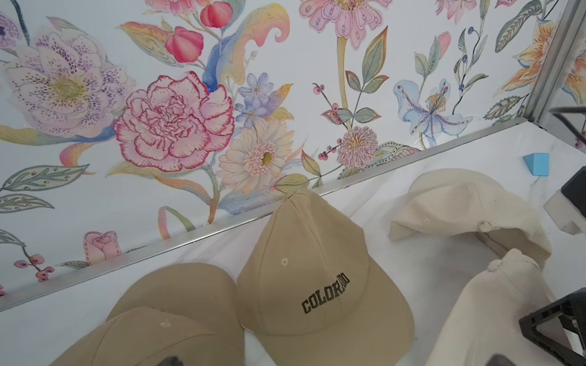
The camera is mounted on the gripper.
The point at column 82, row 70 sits 38.7 centimetres from the camera.
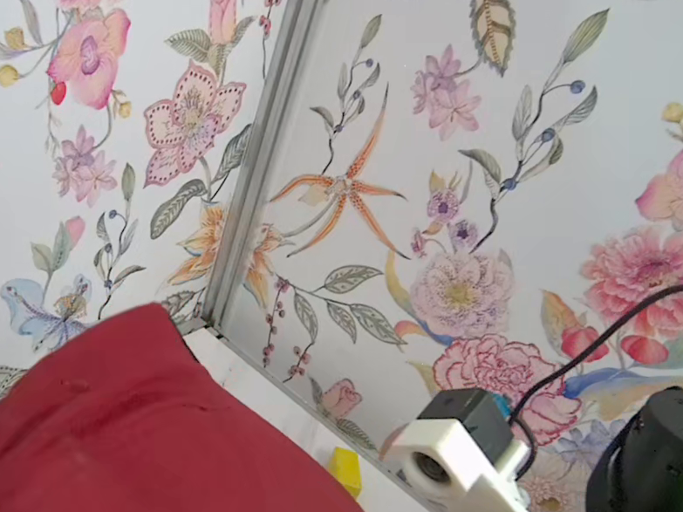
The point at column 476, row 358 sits 80.4 centimetres from the camera.
